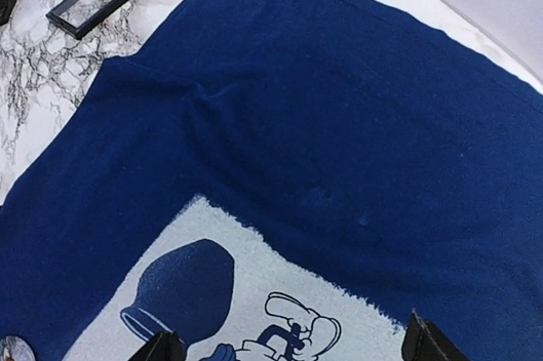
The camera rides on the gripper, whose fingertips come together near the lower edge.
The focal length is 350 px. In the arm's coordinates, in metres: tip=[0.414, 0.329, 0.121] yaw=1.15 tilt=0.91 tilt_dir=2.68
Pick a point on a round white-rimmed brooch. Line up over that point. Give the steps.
Round white-rimmed brooch: pixel (13, 358)
Spot straight below the gripper: (275, 342)
Gap right in the image ≈ -0.176 m
Gap up in the image ≈ -0.032 m
Image right, in the arm's axes = (cos(yaw), sin(yaw)) = (cos(1.15), sin(1.15)) = (0.408, 0.913)
Image up, in the arm's axes = (-sin(yaw), cos(yaw)) = (-0.913, 0.408)
Move = gap right · image right + gap up · image up = -0.176 · (0.408, 0.913) + (-0.032) · (-0.913, 0.408) = (-0.043, -0.174) m
New position = tip + move = (0.414, 0.329) + (-0.043, -0.174) = (0.371, 0.155) m
Distance to move = √((-0.043)² + (-0.174)²) = 0.179 m
Lined up already (within 0.02 m)? 0.179 ≥ 0.02, so no
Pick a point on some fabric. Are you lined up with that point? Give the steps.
Fabric: pixel (303, 169)
Spot straight below the gripper: (275, 342)
Gap right in the image ≈ 0.019 m
Gap up in the image ≈ 0.109 m
Image right, in the arm's axes = (cos(yaw), sin(yaw)) = (cos(1.15), sin(1.15)) = (0.408, 0.913)
Image up, in the arm's axes = (-sin(yaw), cos(yaw)) = (-0.913, 0.408)
Move = gap right · image right + gap up · image up = 0.019 · (0.408, 0.913) + 0.109 · (-0.913, 0.408) = (-0.092, 0.062) m
New position = tip + move = (0.414, 0.329) + (-0.092, 0.062) = (0.322, 0.391) m
Distance to move = √((-0.092)² + 0.062²) = 0.111 m
Lined up (within 0.02 m)? 0.111 ≥ 0.02, so no
